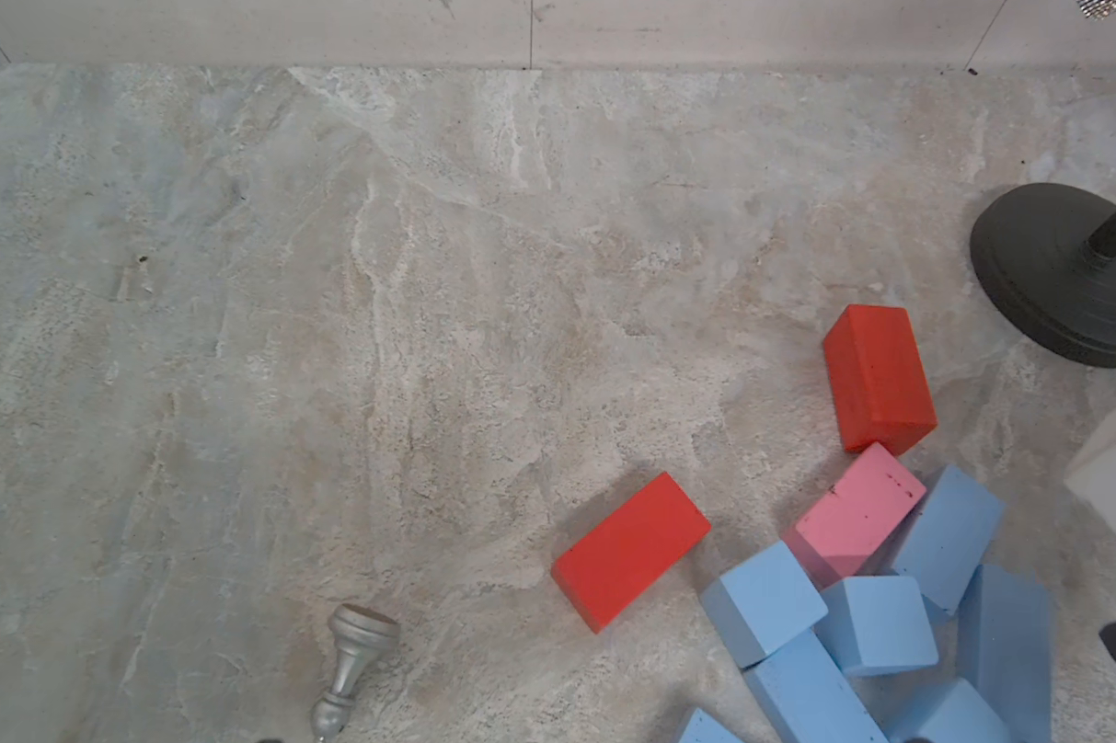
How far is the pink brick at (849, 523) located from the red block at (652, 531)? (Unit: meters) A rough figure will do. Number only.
0.08
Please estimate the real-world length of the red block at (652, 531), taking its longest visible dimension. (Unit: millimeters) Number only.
59
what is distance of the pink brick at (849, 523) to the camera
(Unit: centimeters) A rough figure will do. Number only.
25
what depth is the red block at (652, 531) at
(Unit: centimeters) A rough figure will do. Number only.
24
